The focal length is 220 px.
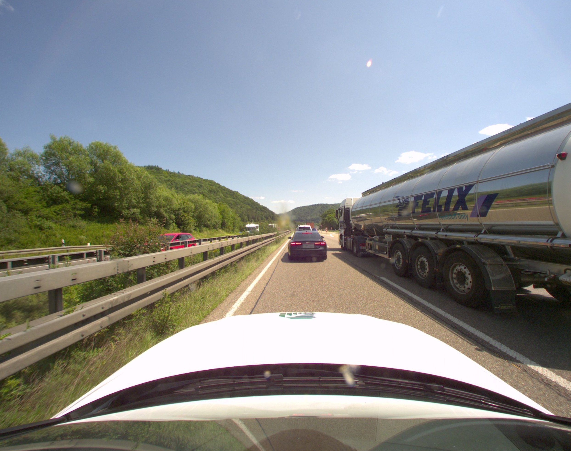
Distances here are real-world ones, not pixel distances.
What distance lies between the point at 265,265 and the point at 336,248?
8.84m

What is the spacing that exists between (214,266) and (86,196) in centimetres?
3343

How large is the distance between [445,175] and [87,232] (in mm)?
33362

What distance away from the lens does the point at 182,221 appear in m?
52.2

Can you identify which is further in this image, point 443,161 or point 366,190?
point 366,190

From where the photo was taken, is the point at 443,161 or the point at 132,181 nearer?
the point at 443,161

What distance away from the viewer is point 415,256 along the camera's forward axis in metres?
5.87

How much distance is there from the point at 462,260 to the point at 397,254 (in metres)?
2.72

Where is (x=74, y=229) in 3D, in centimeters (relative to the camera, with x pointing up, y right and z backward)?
(-49, -2308, -2550)

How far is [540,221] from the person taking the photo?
300 cm

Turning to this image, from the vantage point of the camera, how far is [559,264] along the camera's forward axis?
3.51 metres

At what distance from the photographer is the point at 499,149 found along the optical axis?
12.7ft

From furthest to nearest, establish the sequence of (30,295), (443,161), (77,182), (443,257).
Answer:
(77,182), (443,161), (443,257), (30,295)

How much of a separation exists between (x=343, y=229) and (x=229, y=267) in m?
9.74

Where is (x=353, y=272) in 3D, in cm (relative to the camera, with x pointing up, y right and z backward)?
(-158, 235, -754)

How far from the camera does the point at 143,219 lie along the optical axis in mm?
39305

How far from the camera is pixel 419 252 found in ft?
18.8

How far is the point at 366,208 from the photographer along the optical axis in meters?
10.4

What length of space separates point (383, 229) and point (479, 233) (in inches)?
199

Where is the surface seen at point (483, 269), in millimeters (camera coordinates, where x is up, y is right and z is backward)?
(-735, 3376, -3642)

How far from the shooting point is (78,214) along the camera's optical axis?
94.1 feet

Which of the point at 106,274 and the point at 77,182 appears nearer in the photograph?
the point at 106,274

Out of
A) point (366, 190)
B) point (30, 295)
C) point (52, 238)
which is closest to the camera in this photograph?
point (30, 295)
